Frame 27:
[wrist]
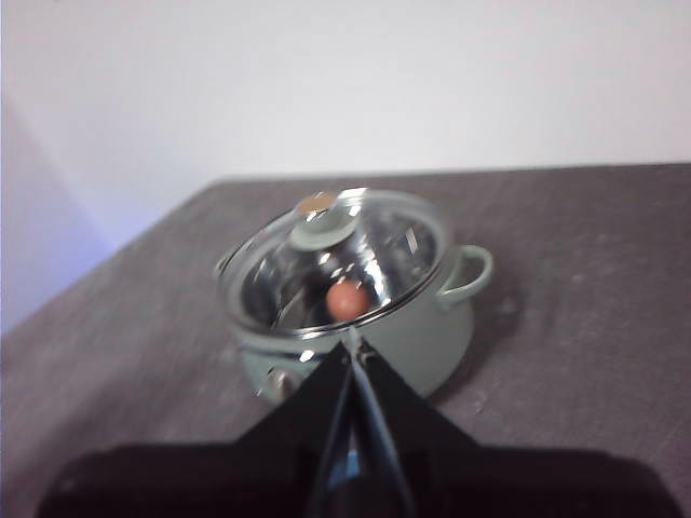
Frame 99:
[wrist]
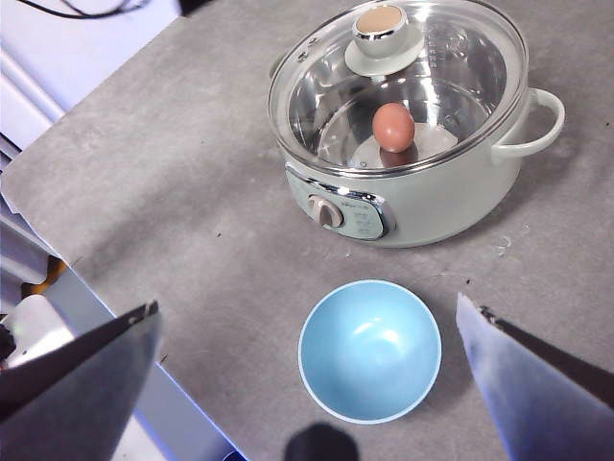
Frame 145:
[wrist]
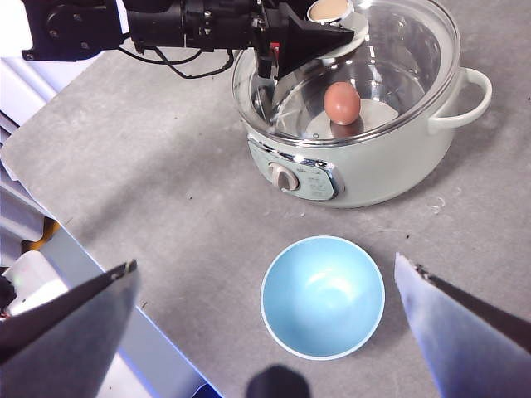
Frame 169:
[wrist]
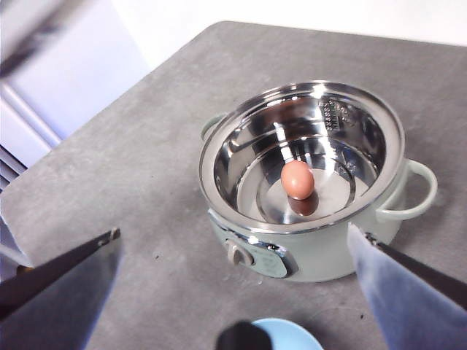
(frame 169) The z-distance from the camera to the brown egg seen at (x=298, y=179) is 410 mm.
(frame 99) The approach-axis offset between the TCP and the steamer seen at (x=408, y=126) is 333 mm.
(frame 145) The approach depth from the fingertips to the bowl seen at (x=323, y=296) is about 220 mm.
